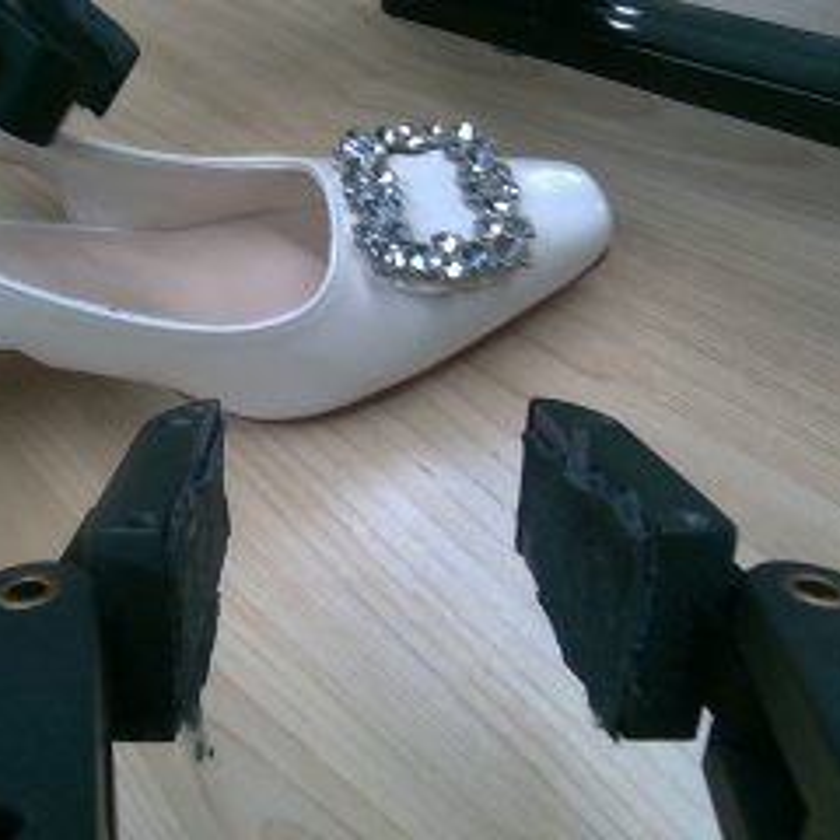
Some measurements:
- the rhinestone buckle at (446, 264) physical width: 1.6 inches
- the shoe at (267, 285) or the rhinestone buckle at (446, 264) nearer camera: the rhinestone buckle
